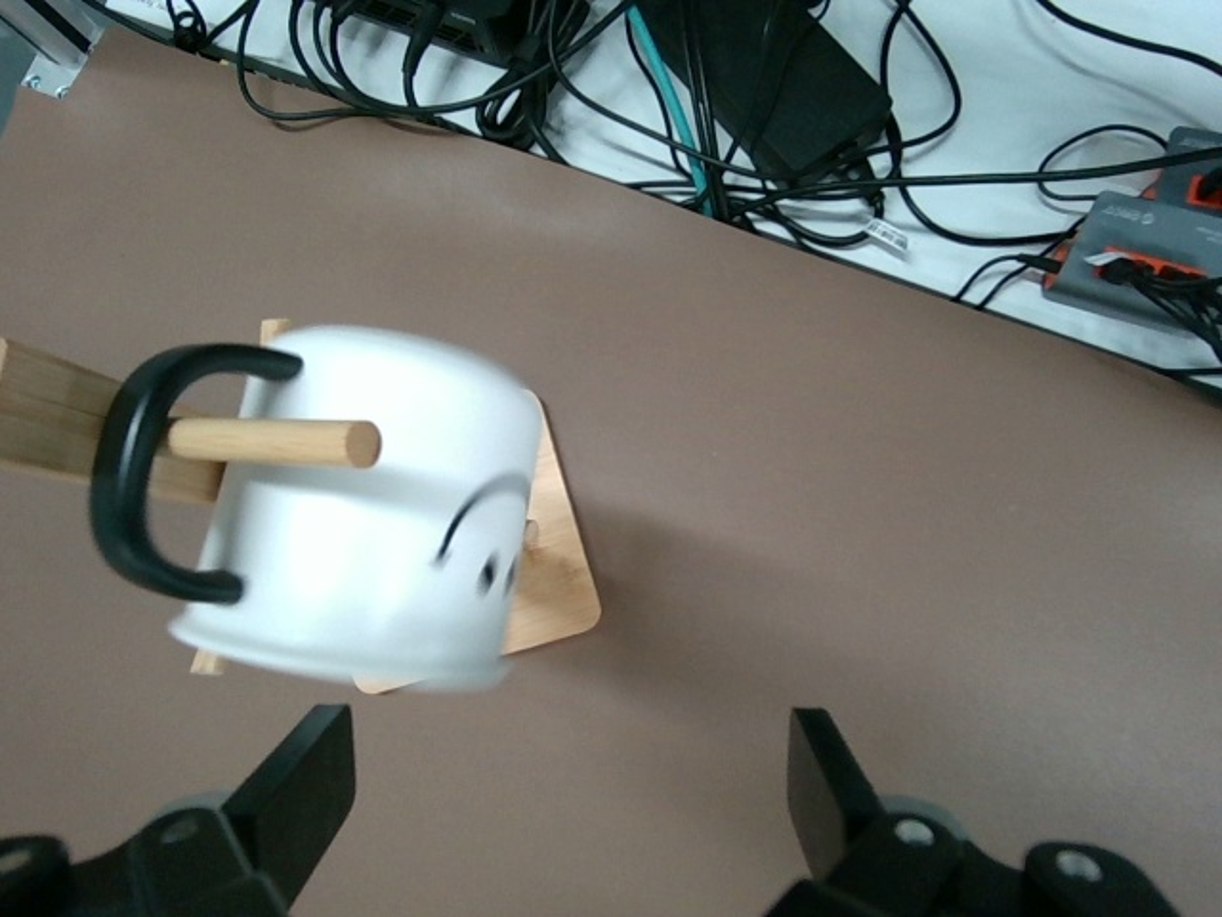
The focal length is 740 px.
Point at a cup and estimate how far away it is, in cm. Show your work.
Pixel: (375, 572)
Opposite edges: (96, 465), (523, 530)
Size in the image = √((523 - 96)² + (530 - 465)²) = 432 px
True size ≈ 10.7 cm
Distance from the camera = focal length × true size / size in the image = 740 × 10.7 / 432 = 18.3 cm
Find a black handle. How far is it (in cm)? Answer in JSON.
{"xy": [138, 419], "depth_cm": 16.1}
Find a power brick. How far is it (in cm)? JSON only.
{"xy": [799, 104], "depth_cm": 49.1}
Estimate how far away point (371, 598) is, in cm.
18.6
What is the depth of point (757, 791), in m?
0.44
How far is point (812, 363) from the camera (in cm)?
48.0
